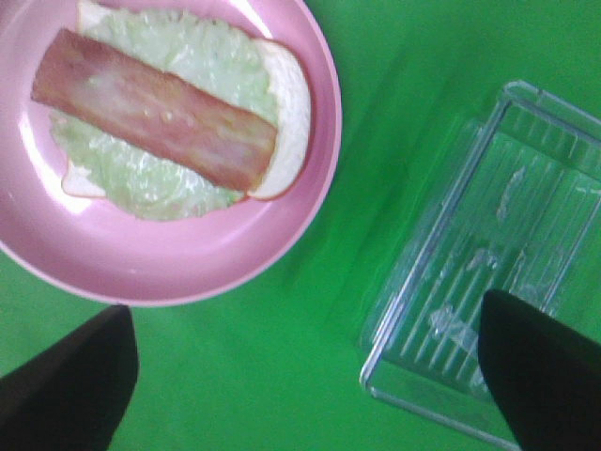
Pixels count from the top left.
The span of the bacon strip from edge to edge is forty-three millimetres.
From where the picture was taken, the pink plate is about two hundred seventy-six millimetres away.
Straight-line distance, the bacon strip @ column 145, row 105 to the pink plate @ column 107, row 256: ninety-one millimetres.
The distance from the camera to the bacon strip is two hundred fifty-four millimetres.
